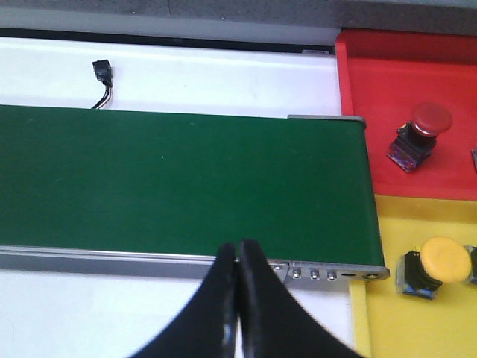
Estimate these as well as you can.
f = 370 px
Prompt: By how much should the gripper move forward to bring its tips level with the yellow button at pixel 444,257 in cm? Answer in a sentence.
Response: The yellow button at pixel 444,257 is 15.0 centimetres ahead.

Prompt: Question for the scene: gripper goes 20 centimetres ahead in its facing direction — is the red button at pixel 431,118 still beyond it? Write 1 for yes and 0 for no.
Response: 1

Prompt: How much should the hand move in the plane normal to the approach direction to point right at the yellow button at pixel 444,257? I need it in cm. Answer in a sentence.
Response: Shift 15.8 centimetres right and 9.4 centimetres down.

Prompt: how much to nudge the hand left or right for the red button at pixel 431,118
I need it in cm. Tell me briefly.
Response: Something like 18.6 centimetres right.

